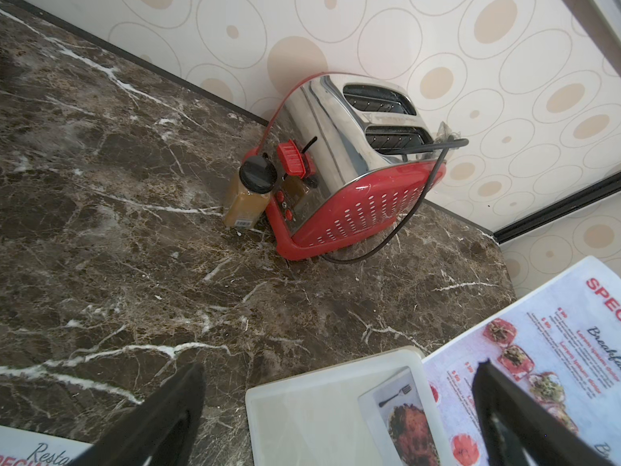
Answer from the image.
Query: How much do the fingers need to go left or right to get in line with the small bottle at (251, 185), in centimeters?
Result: left 9.9 cm
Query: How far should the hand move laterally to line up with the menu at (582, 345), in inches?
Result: right 6.2 in
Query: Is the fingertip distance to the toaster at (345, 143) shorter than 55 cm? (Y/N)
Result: Y
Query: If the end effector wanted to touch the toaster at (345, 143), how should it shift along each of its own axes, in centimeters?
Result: right 0.9 cm, up 2.8 cm and forward 24.9 cm
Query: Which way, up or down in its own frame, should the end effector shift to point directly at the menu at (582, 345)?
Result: down
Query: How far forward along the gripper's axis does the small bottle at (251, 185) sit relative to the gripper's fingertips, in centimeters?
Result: 23.6 cm
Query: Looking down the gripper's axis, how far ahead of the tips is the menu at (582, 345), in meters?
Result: 0.060 m
